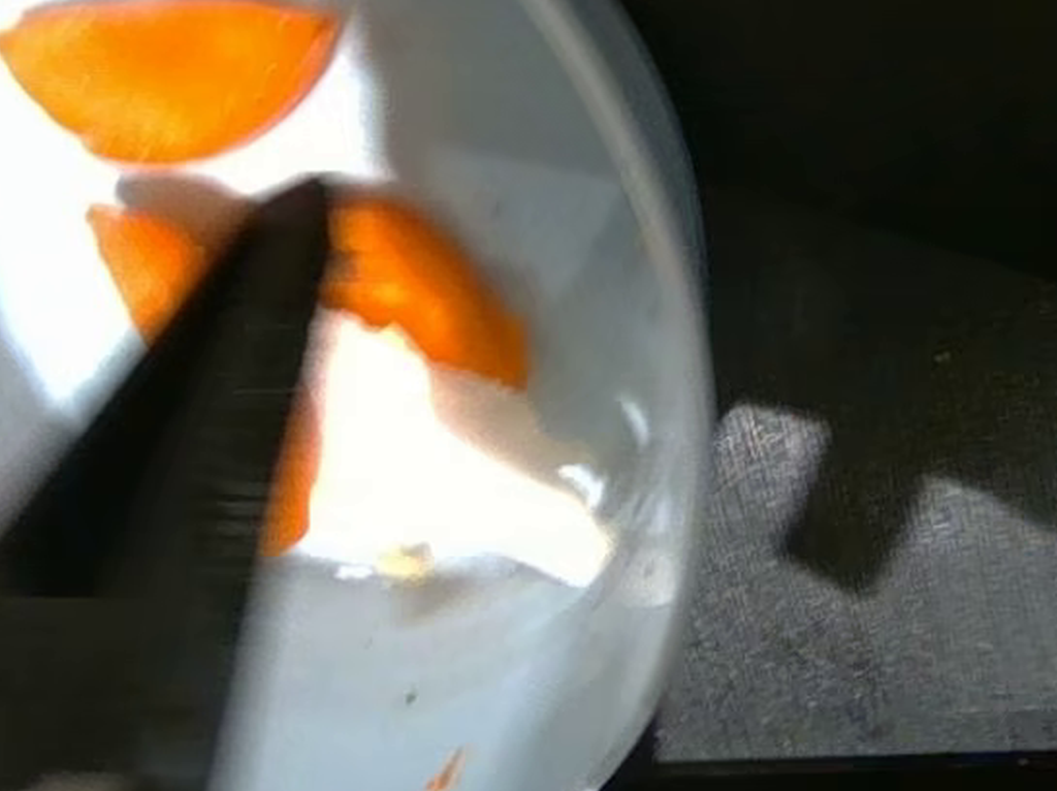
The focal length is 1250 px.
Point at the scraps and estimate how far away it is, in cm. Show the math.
Location: (167, 68)
Endpoints: (24, 89), (324, 73)
Span in the image = √((324 - 24)² + (89 - 73)²) = 300 px
Physical span ≈ 3.3 cm
Depth = focal length × physical span / span in the image = 1250 × 3.3 / 300 = 13.8 cm
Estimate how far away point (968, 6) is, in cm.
12.8
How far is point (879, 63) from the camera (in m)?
0.133
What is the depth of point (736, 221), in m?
0.144
